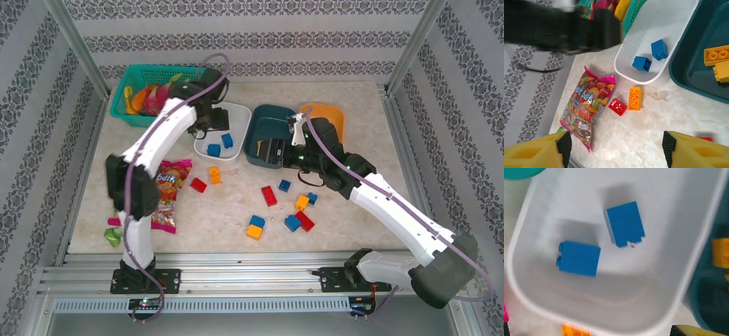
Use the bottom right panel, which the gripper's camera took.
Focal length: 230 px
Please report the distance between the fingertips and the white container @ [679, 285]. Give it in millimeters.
146 millimeters

